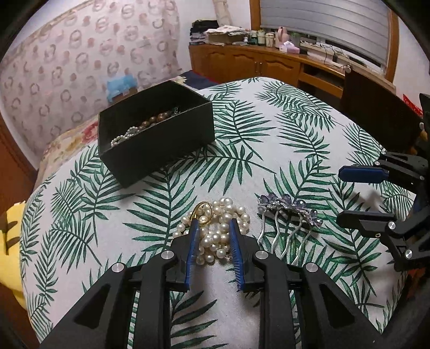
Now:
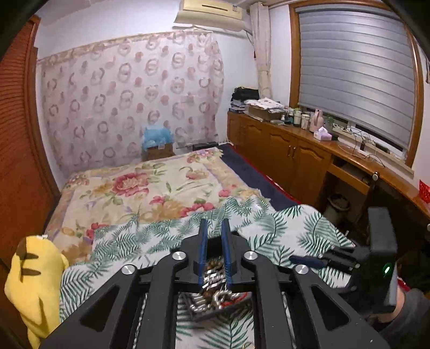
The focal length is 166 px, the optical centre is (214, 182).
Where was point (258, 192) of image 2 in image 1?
hidden
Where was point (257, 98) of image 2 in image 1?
[216, 27]
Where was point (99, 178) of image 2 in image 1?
[69, 138]
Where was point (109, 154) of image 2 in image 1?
[77, 118]
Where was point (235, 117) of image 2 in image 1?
[196, 49]
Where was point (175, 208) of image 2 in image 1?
hidden
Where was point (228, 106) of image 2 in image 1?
[187, 40]
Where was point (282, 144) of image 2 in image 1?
[247, 62]
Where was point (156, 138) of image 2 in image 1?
[119, 88]
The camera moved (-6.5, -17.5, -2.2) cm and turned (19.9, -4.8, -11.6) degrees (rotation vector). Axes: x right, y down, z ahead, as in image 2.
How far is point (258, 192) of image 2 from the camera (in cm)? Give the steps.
Match in image 1: hidden, so can't triangulate
Depth by eye ≈ 94.0 cm
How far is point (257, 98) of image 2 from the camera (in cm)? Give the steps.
Match in image 1: (216, 27)
Lens distortion: too large to triangulate
Depth by eye ≈ 188.2 cm
